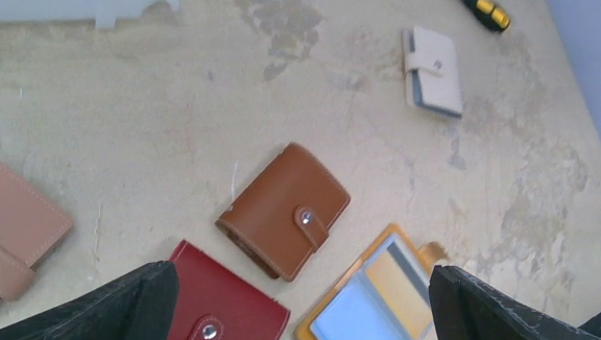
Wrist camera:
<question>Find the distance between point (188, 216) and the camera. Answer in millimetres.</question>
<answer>364 mm</answer>
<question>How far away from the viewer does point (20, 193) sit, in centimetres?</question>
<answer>29.5 cm</answer>
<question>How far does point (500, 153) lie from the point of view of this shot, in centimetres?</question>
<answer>57.5 cm</answer>
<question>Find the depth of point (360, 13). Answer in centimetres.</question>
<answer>53.0 cm</answer>
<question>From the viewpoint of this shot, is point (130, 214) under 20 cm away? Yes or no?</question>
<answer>no</answer>
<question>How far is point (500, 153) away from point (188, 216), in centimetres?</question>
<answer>41.3 cm</answer>
